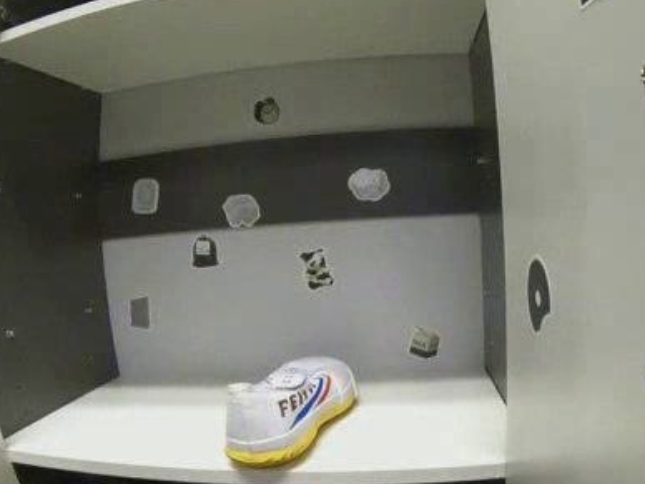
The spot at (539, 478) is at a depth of 264 mm.
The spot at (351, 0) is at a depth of 484 mm.
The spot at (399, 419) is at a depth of 483 mm.
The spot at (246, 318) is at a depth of 695 mm.
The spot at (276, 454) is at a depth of 390 mm.
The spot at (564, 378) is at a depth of 229 mm.
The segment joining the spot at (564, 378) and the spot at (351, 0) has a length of 443 mm.
